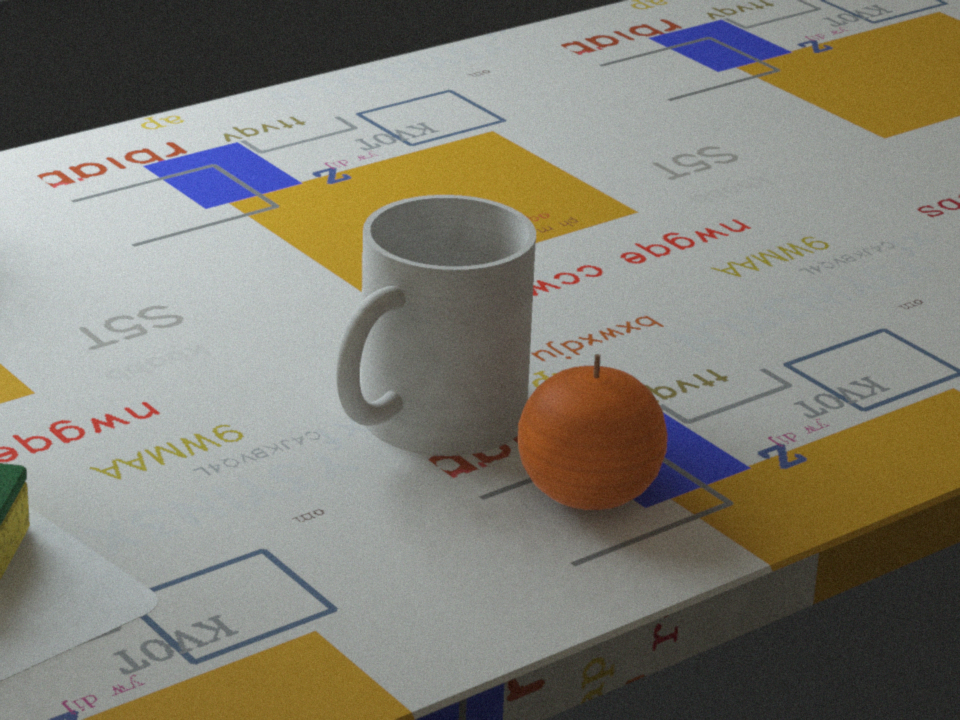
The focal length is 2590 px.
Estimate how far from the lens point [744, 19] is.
159.5 cm.

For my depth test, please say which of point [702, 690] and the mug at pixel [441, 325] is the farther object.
Point [702, 690].

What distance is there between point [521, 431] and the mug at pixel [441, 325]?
5.8 cm.

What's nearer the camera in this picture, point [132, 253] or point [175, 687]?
Point [175, 687].

